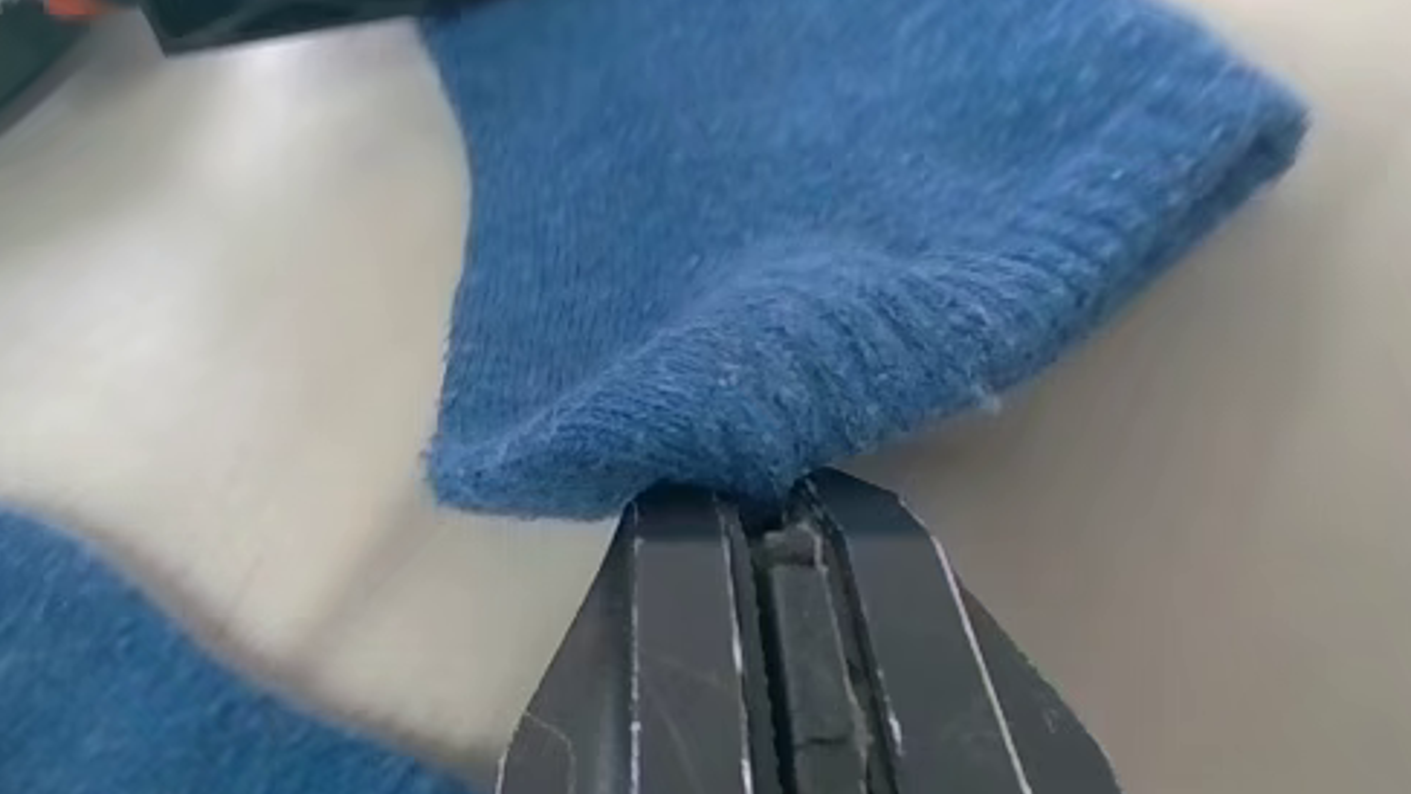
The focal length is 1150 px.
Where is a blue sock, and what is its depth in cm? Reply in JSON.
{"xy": [830, 146], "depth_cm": 12.6}
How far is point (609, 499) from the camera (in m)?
0.09
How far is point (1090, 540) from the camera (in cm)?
10.0
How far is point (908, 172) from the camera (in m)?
0.12
